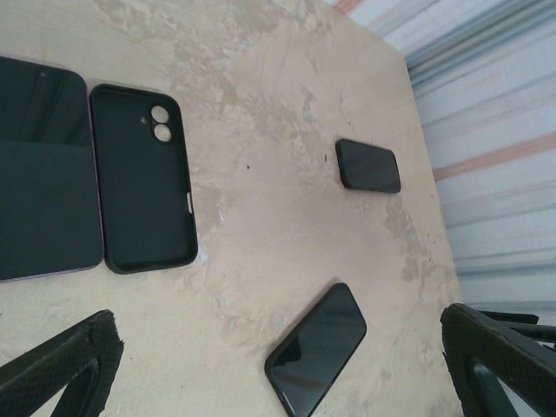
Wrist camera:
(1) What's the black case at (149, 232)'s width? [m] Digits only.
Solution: 0.074
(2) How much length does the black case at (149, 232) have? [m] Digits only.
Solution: 0.152
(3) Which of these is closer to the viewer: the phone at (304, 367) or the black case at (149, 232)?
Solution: black case
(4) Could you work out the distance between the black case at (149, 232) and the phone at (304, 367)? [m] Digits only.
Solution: 0.204
